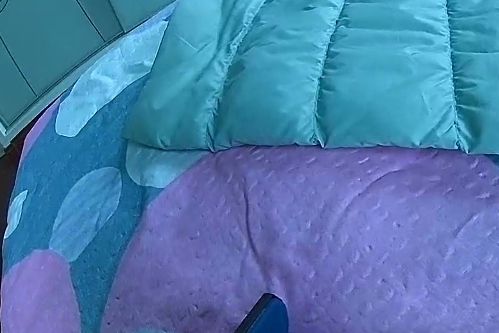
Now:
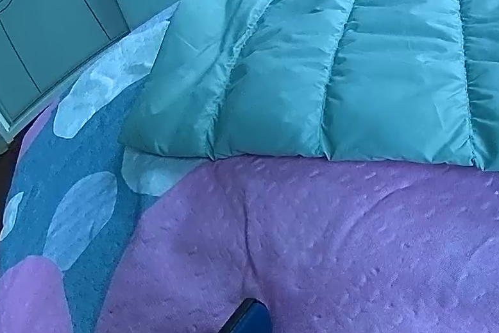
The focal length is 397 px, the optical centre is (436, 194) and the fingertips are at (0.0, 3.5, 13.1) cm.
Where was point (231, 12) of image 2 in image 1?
[227, 11]
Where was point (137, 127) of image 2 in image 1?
[139, 123]
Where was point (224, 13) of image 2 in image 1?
[221, 12]
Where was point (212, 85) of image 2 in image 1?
[211, 81]
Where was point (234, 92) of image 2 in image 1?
[232, 86]
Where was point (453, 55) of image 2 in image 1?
[439, 47]
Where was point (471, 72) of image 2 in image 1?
[457, 63]
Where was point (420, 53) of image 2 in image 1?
[408, 46]
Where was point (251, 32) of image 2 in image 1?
[246, 30]
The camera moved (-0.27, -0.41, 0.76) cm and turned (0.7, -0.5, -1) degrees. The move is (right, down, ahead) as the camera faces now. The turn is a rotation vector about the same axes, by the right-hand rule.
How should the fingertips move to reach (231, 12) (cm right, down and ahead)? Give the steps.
Match in image 1: (227, 11)
Lens distortion: too large to triangulate
Depth ≈ 17.6 cm
Right of the camera ≈ -11.0 cm
Down from the camera ≈ -9.7 cm
From the fingertips = (right, down, depth) - fingertips = (-11.0, -9.7, 17.6) - (0.0, 3.5, 13.1) = (-11.0, -13.2, 4.5) cm
Between the fingers? no
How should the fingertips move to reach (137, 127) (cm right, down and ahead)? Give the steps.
Match in image 1: (139, 123)
Lens distortion: too large to triangulate
Depth ≈ 13.9 cm
Right of the camera ≈ -13.4 cm
Down from the camera ≈ -3.0 cm
From the fingertips = (right, down, depth) - fingertips = (-13.4, -3.0, 13.9) - (0.0, 3.5, 13.1) = (-13.4, -6.5, 0.8) cm
Between the fingers? no
